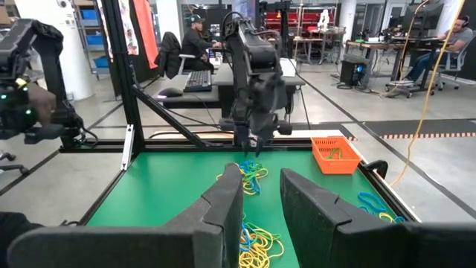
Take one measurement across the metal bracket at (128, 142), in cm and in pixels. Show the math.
True size ≈ 14.6 cm
Edge pixels: (124, 169), (131, 124)
Size in the image = √((131 - 124)² + (169 - 124)²) = 46 px
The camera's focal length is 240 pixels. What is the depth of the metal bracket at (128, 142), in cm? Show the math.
Distance from the camera = focal length · true size / size in the image = 240 · 14.6 / 46 = 76.2 cm
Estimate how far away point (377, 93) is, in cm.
424.5
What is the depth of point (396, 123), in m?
3.079
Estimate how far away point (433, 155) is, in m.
2.386
